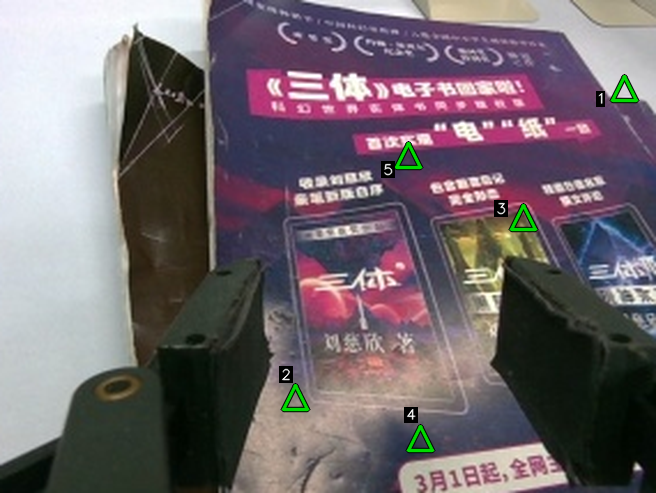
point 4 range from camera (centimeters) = 12.4
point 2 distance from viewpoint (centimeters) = 12.5
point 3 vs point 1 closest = point 3
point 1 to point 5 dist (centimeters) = 18.8
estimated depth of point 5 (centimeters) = 18.4
